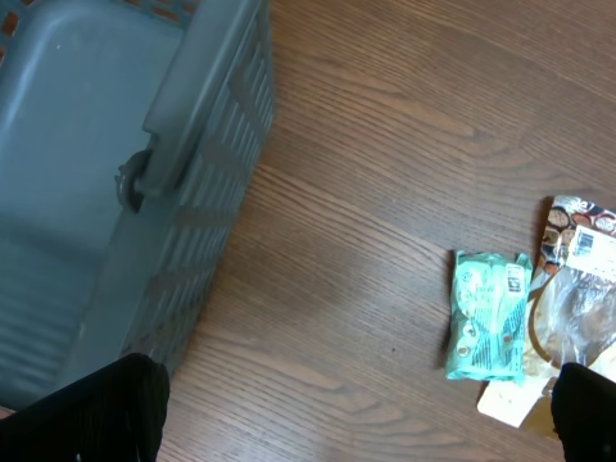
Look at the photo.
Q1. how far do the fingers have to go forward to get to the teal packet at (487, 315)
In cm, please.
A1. 24.5 cm

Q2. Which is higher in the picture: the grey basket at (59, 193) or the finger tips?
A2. The grey basket at (59, 193)

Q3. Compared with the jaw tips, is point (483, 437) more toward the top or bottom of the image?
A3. Bottom

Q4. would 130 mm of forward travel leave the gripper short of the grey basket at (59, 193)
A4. Yes

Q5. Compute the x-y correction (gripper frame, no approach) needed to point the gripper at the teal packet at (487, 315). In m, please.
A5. Right 0.123 m, down 0.168 m

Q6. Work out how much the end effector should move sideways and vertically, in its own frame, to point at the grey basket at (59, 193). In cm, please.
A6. Left 26.8 cm, down 6.1 cm

